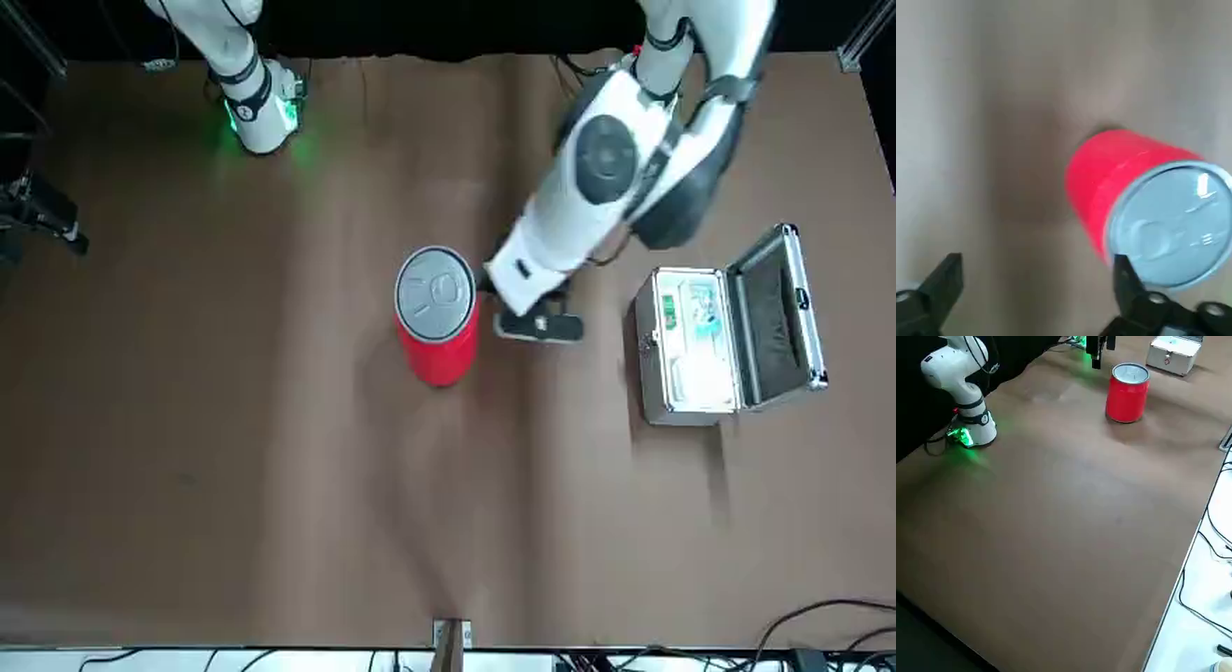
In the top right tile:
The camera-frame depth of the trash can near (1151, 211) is 31 centimeters.
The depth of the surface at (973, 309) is 53 centimeters.
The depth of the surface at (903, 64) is 40 centimeters.
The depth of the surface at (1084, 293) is 57 centimeters.
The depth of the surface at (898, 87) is 41 centimeters.
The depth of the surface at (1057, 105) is 46 centimeters.
